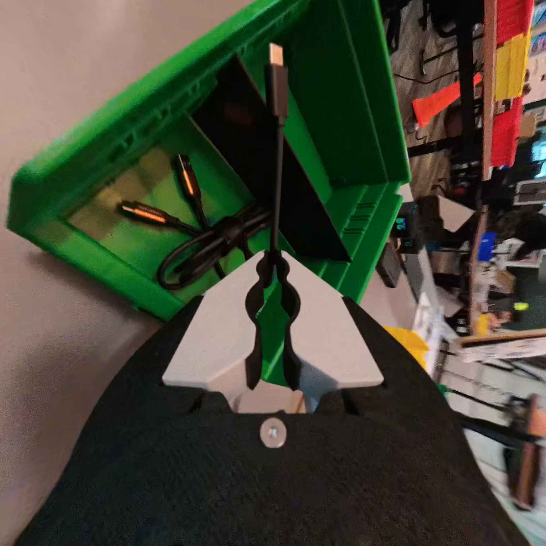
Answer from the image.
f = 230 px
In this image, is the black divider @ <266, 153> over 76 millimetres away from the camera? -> yes
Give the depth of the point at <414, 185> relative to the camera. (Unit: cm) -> 288.5
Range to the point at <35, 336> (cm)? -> 14.1
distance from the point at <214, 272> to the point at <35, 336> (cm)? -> 12.6
